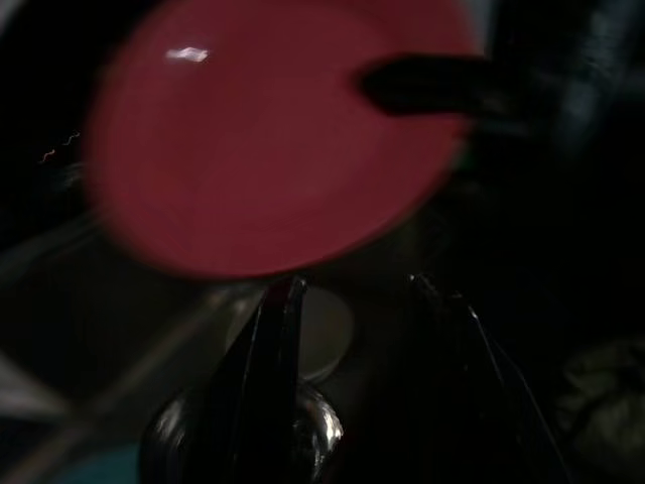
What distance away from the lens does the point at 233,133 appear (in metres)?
0.217

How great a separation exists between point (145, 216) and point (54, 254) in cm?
27.2

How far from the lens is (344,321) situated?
0.517m

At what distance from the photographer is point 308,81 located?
0.217 metres

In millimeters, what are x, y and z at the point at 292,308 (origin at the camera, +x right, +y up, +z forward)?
(-7, -15, 91)

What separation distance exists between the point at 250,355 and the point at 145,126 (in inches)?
6.90

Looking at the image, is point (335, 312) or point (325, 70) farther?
point (335, 312)

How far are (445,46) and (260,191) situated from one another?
0.118m

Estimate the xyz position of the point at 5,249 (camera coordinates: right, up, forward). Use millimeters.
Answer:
(-301, -10, 383)

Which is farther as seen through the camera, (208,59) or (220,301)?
(220,301)

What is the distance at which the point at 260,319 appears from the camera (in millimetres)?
84

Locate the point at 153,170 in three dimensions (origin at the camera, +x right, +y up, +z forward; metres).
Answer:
(-0.088, 0.035, 0.209)

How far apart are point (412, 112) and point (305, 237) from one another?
3.30 inches

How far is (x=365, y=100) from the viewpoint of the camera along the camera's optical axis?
0.707 ft

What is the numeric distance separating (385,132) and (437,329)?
0.496 ft

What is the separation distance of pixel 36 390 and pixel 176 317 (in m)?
0.167

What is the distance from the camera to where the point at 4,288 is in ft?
1.216

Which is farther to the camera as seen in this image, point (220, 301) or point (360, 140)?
point (220, 301)

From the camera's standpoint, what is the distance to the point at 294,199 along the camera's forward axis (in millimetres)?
216

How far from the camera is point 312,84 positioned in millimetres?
217

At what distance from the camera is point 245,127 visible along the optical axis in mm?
217
